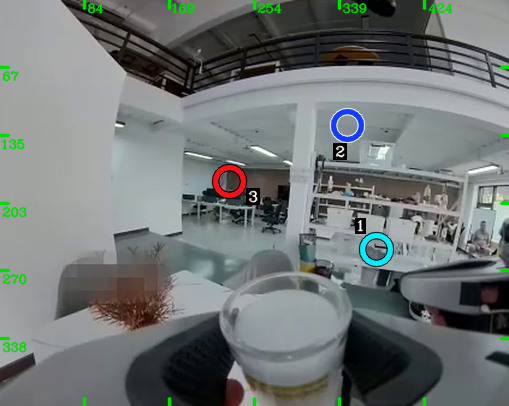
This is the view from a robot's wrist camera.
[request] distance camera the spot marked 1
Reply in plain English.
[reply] 1.92 metres, roughly.
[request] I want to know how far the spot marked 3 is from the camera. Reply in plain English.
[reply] I'd estimate 6.74 metres.
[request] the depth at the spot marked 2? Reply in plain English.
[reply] Approximately 3.03 metres.
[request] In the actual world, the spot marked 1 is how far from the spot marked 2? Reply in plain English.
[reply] Around 2.37 metres, point to point.
